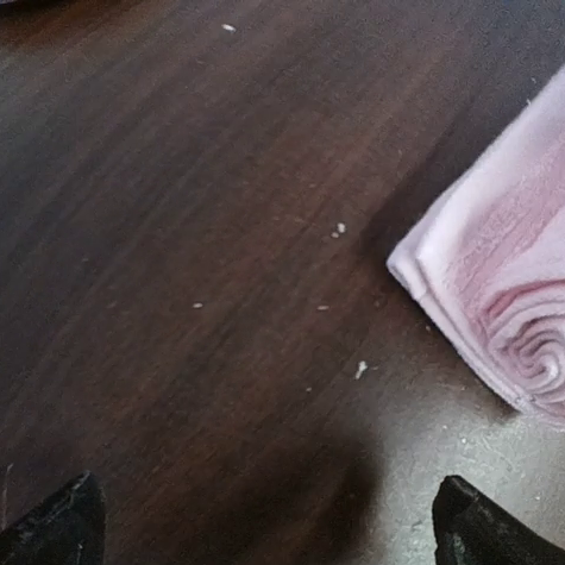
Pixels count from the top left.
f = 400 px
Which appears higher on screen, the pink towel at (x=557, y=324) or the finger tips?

the pink towel at (x=557, y=324)

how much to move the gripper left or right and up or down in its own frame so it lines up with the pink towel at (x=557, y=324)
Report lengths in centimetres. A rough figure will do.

right: 7 and up: 5

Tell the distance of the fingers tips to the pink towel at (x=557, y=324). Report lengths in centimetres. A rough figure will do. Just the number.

9

